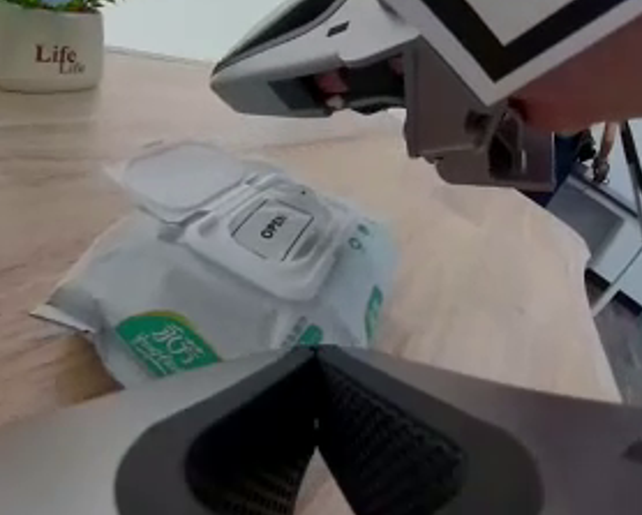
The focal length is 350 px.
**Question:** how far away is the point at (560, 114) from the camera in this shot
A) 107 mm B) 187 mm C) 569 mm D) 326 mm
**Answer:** A) 107 mm

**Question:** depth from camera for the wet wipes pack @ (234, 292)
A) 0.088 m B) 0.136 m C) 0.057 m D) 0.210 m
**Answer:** B) 0.136 m

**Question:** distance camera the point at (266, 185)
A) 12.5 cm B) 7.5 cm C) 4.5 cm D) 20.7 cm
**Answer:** D) 20.7 cm

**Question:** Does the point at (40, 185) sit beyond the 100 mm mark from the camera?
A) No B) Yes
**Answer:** B) Yes

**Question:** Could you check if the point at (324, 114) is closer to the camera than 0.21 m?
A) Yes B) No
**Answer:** A) Yes

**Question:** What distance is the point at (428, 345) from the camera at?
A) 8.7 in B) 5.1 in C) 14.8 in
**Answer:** A) 8.7 in

